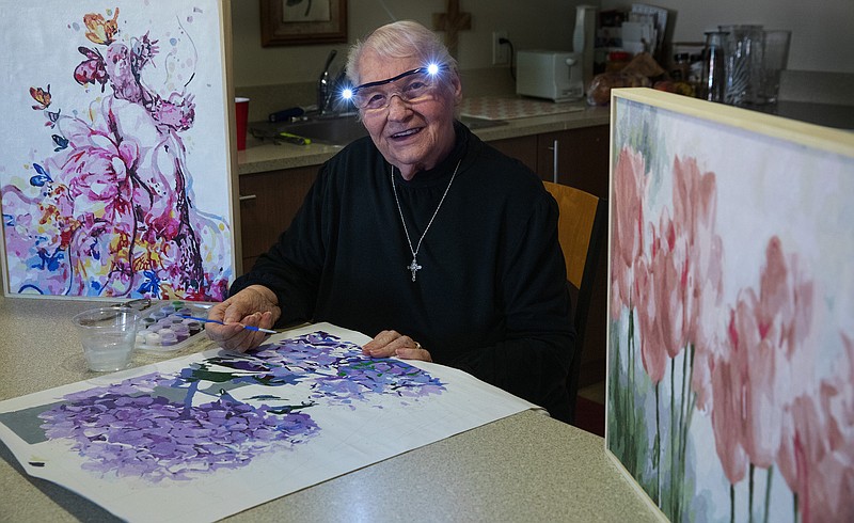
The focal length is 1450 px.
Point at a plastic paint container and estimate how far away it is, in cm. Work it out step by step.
Position in the image: (170, 326)
Edge pixels: (136, 339), (209, 306)
Apparent span = sqrt((209 - 136)^2 + (339 - 306)^2) = 80 px
Physical span ≈ 12.4 cm
Depth = focal length * physical span / apparent span = 1450 * 12.4 / 80 = 224.8 cm
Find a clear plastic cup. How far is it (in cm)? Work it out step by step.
Position in the image: (107, 336)
Edge pixels: (105, 371), (110, 306)
Apparent span = sqrt((110 - 105)^2 + (371 - 306)^2) = 65 px
Physical span ≈ 9.6 cm
Depth = focal length * physical span / apparent span = 1450 * 9.6 / 65 = 214.2 cm
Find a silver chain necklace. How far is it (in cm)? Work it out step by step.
Position in the image: (406, 231)
Edge pixels: (412, 280), (460, 158)
Apparent span = sqrt((460 - 412)^2 + (280 - 158)^2) = 131 px
Physical span ≈ 22.3 cm
Depth = focal length * physical span / apparent span = 1450 * 22.3 / 131 = 246.8 cm
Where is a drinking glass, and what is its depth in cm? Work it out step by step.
Position in the image: (743, 64)
Edge pixels: (742, 105), (744, 26)
Apparent span = sqrt((744 - 742)^2 + (105 - 26)^2) = 79 px
Physical span ≈ 23.1 cm
Depth = focal length * physical span / apparent span = 1450 * 23.1 / 79 = 424.0 cm
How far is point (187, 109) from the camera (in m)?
2.306
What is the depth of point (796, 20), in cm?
421.4
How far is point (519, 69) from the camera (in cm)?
455.3
